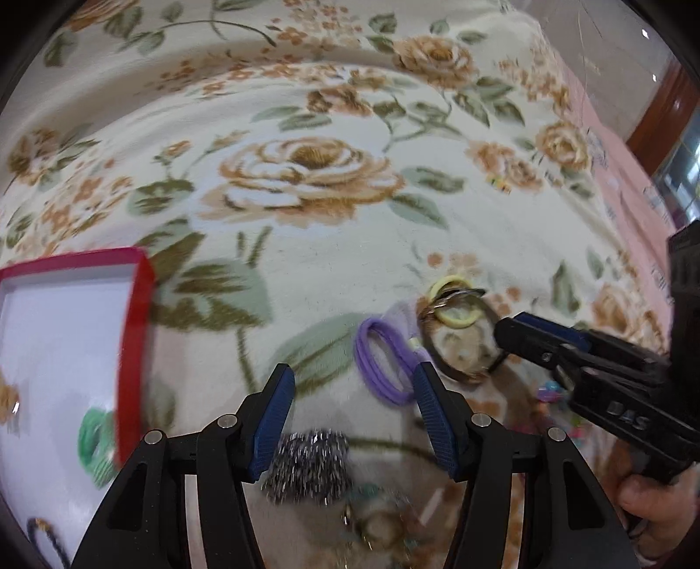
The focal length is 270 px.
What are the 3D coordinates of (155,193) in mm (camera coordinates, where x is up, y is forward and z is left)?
(87, 162, 162)

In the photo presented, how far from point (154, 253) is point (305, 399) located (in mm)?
141

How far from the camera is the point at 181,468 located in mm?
61

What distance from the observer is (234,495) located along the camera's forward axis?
0.048 m

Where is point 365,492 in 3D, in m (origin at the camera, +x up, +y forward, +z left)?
(-0.095, 0.109, -0.005)

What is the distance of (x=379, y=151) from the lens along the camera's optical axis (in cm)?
23.4

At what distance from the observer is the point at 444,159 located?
25.6cm

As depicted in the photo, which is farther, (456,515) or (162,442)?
(456,515)

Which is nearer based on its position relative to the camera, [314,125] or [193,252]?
[193,252]

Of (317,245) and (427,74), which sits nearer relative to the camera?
(317,245)

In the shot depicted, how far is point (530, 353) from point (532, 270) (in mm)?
116

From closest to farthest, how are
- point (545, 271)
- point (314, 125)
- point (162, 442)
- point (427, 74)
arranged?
point (162, 442) < point (545, 271) < point (314, 125) < point (427, 74)

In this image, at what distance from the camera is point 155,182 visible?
16.6cm

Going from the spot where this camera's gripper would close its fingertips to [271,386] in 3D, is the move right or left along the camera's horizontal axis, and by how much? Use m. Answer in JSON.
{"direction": "left", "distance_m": 0.033}

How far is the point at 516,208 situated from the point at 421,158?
11.6 centimetres

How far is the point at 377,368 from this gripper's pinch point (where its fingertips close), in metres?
0.013

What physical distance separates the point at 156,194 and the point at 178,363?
0.141 m

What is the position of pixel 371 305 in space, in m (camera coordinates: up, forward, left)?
(-0.003, 0.159, -0.010)

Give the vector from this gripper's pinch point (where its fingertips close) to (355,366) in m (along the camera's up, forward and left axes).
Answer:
(0.000, 0.011, 0.000)

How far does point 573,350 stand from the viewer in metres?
0.096

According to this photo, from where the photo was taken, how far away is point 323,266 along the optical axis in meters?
0.164

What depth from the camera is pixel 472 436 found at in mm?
72

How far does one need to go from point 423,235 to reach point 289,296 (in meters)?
0.106

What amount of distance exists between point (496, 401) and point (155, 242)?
0.824 feet

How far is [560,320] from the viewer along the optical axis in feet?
0.604

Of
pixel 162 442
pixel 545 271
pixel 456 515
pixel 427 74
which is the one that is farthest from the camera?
pixel 427 74

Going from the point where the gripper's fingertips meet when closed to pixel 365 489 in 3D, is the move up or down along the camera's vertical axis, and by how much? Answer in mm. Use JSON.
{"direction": "down", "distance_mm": 59}
